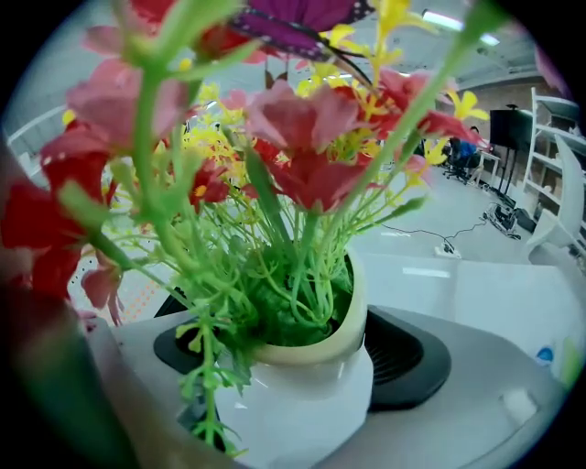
### Compute the depth of the spot at [365, 246] in camera coordinates.
approximately 0.824 m

### Need to know the nearer one: the spot at [374, 234] or the spot at [412, 246].
the spot at [412, 246]

### For this image, determine the depth of the spot at [391, 242].
approximately 0.810 m

### From where this photo was taken, how far away is the spot at [375, 239]?
approximately 0.864 m

